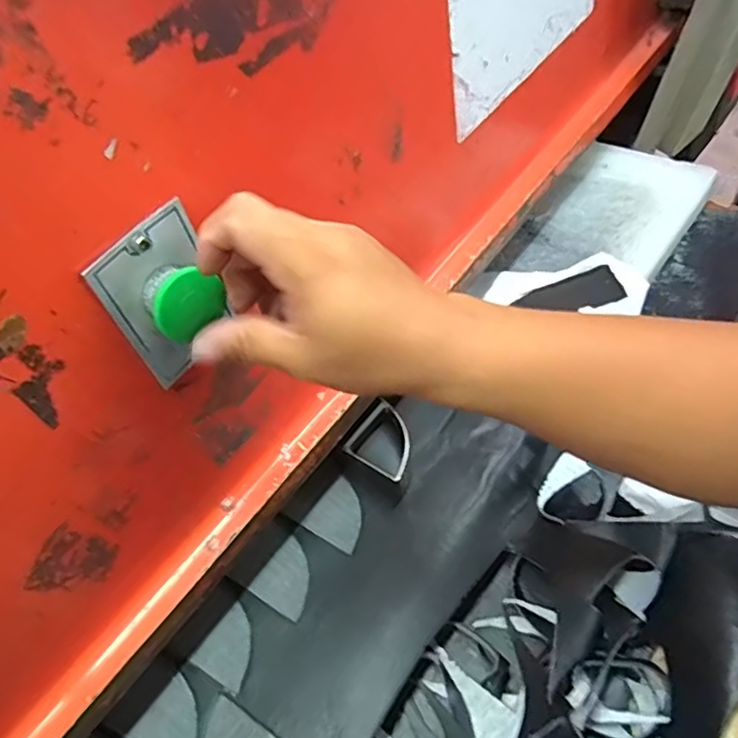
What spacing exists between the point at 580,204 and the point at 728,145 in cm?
139.9

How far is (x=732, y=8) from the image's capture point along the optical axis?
69.2 centimetres

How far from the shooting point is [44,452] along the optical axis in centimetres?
29.3

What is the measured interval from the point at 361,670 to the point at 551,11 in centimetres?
56.0

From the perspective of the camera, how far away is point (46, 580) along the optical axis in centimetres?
32.5

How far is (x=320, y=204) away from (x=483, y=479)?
25.0 centimetres

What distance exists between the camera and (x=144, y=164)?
0.27 meters

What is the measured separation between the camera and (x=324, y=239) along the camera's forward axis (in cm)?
26.2

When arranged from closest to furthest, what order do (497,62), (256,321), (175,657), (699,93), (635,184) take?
(256,321)
(175,657)
(497,62)
(635,184)
(699,93)

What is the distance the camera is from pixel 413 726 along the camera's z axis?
413 millimetres

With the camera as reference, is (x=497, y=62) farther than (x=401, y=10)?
Yes

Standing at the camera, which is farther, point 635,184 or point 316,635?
point 635,184

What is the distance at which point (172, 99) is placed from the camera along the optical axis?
0.27 metres

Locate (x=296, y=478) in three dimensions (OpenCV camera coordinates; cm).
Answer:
(-5.4, 8.2, 44.6)

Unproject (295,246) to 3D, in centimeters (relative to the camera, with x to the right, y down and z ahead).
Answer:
(-3.1, -5.2, 25.3)

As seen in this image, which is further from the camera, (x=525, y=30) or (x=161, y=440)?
(x=525, y=30)

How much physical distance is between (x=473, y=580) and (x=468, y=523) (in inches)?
1.68

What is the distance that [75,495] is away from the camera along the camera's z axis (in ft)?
1.05

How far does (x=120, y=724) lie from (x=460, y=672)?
0.772 feet

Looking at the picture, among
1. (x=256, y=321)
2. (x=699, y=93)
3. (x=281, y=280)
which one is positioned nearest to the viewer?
(x=281, y=280)

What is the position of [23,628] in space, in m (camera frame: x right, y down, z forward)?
(-0.189, 0.142, 0.326)

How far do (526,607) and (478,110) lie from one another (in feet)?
1.27

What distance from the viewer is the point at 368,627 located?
43.1 centimetres
